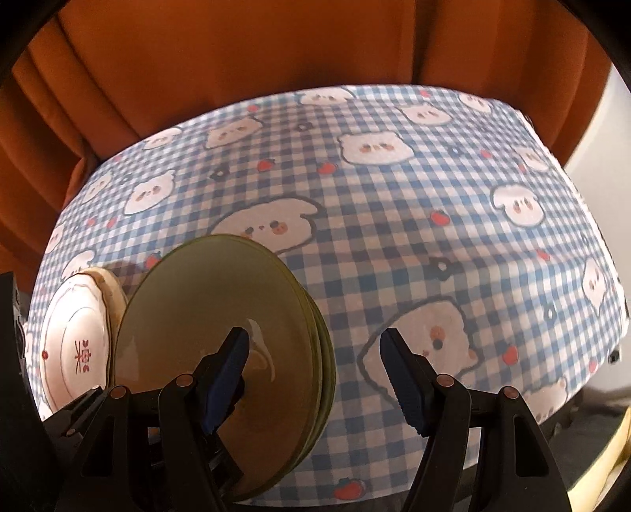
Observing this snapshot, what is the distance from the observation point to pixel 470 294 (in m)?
0.194

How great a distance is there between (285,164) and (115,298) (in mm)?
248

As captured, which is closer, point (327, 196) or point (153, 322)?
point (153, 322)

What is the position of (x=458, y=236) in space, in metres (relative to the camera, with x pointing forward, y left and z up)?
(0.221, -0.152, 0.035)

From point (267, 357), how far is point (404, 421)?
12.5 cm

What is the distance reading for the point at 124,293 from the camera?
18.1cm

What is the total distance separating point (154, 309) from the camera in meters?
0.124

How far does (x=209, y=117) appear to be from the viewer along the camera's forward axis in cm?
37.9

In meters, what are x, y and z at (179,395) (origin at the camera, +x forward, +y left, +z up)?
(0.064, 0.044, -0.041)

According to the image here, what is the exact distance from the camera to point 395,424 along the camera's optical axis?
155 millimetres

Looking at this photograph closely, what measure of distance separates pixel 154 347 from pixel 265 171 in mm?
238

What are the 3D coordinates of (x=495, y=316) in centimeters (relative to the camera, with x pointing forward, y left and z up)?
(18.2, -17.4, -4.5)

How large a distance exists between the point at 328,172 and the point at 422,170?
4.72 inches

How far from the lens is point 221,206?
0.263 m

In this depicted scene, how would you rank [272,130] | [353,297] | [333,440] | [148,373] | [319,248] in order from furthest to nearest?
[272,130] → [319,248] → [353,297] → [333,440] → [148,373]

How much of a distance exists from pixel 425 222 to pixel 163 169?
39.0 centimetres

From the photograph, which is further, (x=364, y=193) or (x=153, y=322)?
(x=364, y=193)

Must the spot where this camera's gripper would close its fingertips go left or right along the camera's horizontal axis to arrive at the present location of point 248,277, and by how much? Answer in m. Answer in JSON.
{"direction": "left", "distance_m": 0.035}

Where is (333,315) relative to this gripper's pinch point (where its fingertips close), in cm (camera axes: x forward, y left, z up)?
(6.9, -1.5, -0.1)

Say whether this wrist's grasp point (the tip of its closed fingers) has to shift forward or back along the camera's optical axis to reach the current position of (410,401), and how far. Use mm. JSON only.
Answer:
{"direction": "back", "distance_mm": 56}

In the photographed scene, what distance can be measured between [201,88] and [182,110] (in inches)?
2.61

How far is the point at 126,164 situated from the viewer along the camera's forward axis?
1.171 feet

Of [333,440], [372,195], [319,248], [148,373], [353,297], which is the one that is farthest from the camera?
[372,195]

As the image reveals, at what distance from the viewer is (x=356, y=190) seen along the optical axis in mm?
257

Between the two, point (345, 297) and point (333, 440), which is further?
point (345, 297)

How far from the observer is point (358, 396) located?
0.552 ft

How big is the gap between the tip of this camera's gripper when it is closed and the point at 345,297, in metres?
0.080
